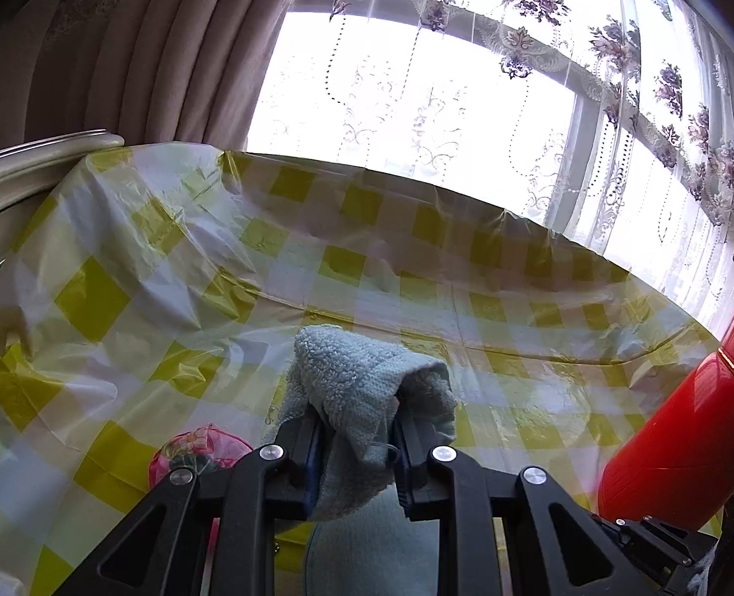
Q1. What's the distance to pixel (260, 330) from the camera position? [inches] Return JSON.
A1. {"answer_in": 11.6}

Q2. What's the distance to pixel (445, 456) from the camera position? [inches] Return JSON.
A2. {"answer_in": 2.8}

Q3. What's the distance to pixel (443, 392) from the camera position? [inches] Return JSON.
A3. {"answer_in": 3.9}

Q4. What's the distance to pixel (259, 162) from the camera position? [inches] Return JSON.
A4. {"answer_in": 17.1}

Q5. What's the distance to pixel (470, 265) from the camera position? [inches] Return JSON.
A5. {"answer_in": 18.6}

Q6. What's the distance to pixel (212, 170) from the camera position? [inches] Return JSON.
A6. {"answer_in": 14.8}

